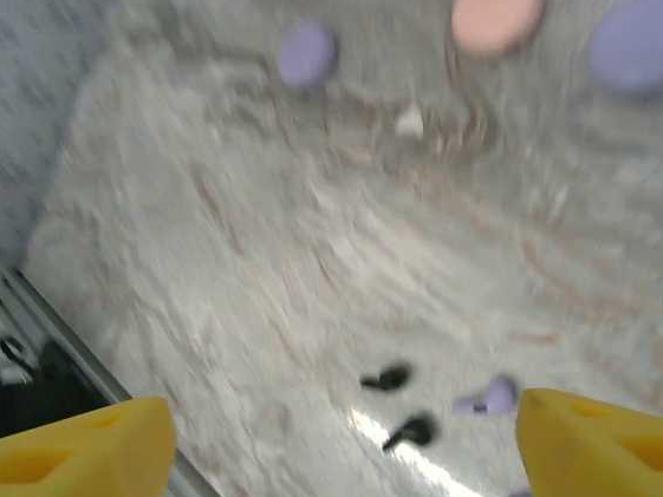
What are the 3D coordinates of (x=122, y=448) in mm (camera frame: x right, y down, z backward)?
(-34, 32, -75)

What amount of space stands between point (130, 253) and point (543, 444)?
0.46 meters

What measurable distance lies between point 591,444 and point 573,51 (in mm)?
231

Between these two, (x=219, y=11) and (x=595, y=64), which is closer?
(x=595, y=64)

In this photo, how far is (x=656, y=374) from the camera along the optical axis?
193mm

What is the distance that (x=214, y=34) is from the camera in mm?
444

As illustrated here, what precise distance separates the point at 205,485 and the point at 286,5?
1.277 feet

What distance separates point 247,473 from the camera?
1.061 ft

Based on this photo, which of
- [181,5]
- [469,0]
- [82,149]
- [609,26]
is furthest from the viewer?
[82,149]

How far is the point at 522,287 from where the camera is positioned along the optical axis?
0.23m

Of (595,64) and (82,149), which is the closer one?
(595,64)

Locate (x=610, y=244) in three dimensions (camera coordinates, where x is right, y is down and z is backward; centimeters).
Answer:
(13.0, -0.2, -21.1)

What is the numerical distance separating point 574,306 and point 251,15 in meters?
0.36

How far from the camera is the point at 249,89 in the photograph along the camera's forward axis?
0.40 meters

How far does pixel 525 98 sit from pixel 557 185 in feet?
0.18

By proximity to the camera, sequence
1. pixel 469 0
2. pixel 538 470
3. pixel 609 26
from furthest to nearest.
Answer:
pixel 469 0 → pixel 609 26 → pixel 538 470

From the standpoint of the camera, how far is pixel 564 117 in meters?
0.23

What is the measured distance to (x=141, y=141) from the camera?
49.6cm

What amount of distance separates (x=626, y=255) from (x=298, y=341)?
0.20 m

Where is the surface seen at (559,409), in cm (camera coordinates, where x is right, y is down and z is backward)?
(3.9, 2.8, -7.9)

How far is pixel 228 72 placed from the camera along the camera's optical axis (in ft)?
1.38

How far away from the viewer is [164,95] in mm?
483

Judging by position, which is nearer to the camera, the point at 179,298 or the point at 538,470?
the point at 538,470
